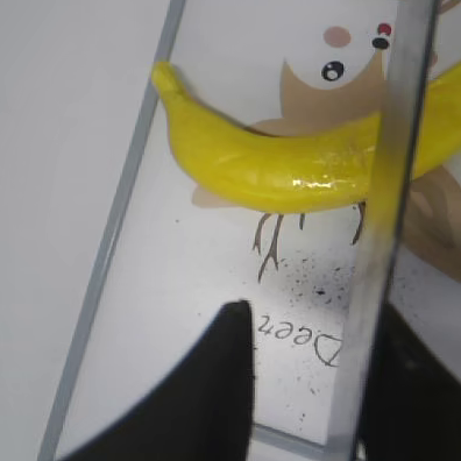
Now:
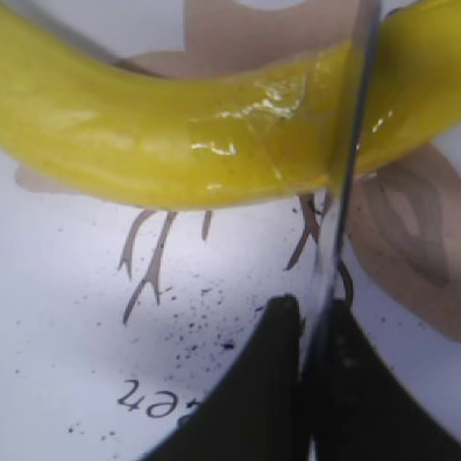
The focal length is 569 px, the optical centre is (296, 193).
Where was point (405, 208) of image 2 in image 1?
[423, 201]
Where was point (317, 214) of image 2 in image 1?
[367, 208]
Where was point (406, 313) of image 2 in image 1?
[429, 267]
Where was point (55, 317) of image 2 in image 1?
[218, 280]
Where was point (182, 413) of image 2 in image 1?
[296, 335]
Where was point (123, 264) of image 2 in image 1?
[255, 247]
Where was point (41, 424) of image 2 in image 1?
hidden
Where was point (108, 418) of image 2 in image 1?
[252, 339]
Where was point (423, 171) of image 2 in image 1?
[432, 178]
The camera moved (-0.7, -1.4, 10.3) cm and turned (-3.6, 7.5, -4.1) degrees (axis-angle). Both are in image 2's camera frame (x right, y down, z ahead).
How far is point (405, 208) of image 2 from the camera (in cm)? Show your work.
In image 1: (423, 201)
Lens distortion: small
With the camera's turn undone = (423, 201) rotated by (3.6, -7.5, 4.1) degrees = (347, 172)
Disparity in x = 347 - 405 = -58 px
Pixels from centre = 347 - 296 = 51 px
Depth = (focal length * move right - pixels from centre * move ahead) / disparity = (569 * (-0.7) - 51 * 10.3) / (-58) = (-398.3 - 525.3) / (-58) = -923.6 / (-58) = 15.9 cm
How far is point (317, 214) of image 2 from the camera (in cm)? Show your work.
In image 1: (367, 208)
Lens distortion: small
With the camera's turn undone = (367, 208) rotated by (3.6, -7.5, 4.1) degrees = (292, 175)
Disparity in y = 175 - 214 = -39 px
Pixels from centre = 175 - 193 = -18 px
Depth = (focal length * move down - pixels from centre * move ahead) / disparity = (569 * (-1.4) - (-18) * 10.3) / (-39) = (-796.6 - (-185.4)) / (-39) = -611.2 / (-39) = 15.7 cm
